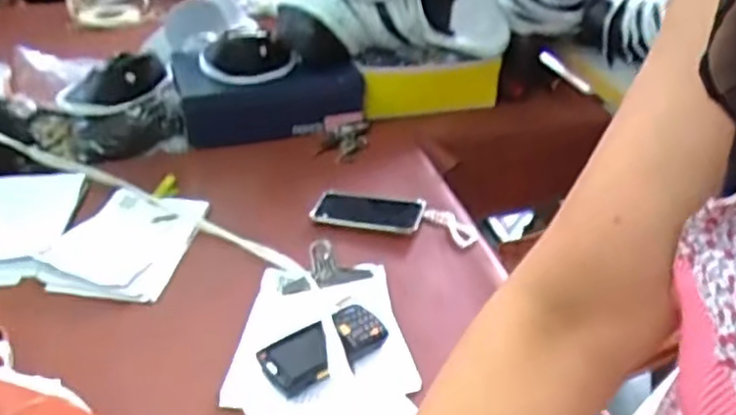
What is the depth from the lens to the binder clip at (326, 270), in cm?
86.2
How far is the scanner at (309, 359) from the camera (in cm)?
75.6
